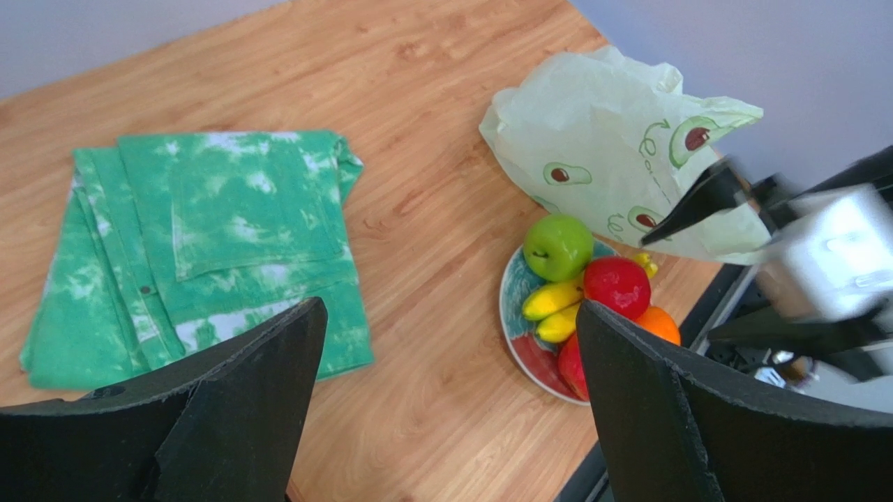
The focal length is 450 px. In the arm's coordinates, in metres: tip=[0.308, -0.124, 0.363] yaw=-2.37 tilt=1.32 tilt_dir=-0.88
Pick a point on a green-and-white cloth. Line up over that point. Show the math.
Green-and-white cloth: pixel (203, 241)
Going straight down, the gripper lands at: (357, 413)
Gap right in the picture ≈ -0.168 m
Gap up in the picture ≈ 0.153 m
Picture right, in the arm's axes = (cos(yaw), sin(yaw)) = (cos(-2.37), sin(-2.37)) = (-0.717, -0.697)
Picture up, in the arm's axes = (-sin(yaw), cos(yaw)) = (0.697, -0.717)
Move = gap right * picture right + gap up * picture up = -0.168 * (-0.717, -0.697) + 0.153 * (0.697, -0.717) = (0.227, 0.007) m
Target = tip + move = (0.308, -0.124) + (0.227, 0.007) = (0.535, -0.117) m
Distance to move = sqrt(0.227^2 + 0.007^2) = 0.227 m
Lined up before the move (within 0.02 m)? 0.227 >= 0.02, so no
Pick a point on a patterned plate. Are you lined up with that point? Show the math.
Patterned plate: pixel (534, 353)
Going straight down, the gripper lands at: (357, 413)
Gap right in the picture ≈ 0.196 m
Gap up in the picture ≈ 0.071 m
Picture right, in the arm's axes = (cos(yaw), sin(yaw)) = (cos(-2.37), sin(-2.37)) = (-0.717, -0.697)
Picture up, in the arm's axes = (-sin(yaw), cos(yaw)) = (0.697, -0.717)
Move = gap right * picture right + gap up * picture up = 0.196 * (-0.717, -0.697) + 0.071 * (0.697, -0.717) = (-0.091, -0.188) m
Target = tip + move = (0.308, -0.124) + (-0.091, -0.188) = (0.217, -0.312) m
Distance to move = sqrt((-0.091)^2 + (-0.188)^2) = 0.209 m
Lined up (within 0.02 m)? 0.209 >= 0.02, so no
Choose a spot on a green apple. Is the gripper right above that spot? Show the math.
Green apple: pixel (559, 241)
Going straight down, the gripper lands at: (357, 413)
Gap right in the picture ≈ 0.199 m
Gap up in the picture ≈ 0.180 m
Picture right, in the arm's axes = (cos(yaw), sin(yaw)) = (cos(-2.37), sin(-2.37)) = (-0.717, -0.697)
Picture up, in the arm's axes = (-sin(yaw), cos(yaw)) = (0.697, -0.717)
Move = gap right * picture right + gap up * picture up = 0.199 * (-0.717, -0.697) + 0.180 * (0.697, -0.717) = (-0.017, -0.268) m
Target = tip + move = (0.308, -0.124) + (-0.017, -0.268) = (0.291, -0.392) m
Distance to move = sqrt((-0.017)^2 + (-0.268)^2) = 0.269 m
Lined up (within 0.02 m)? 0.269 >= 0.02, so no
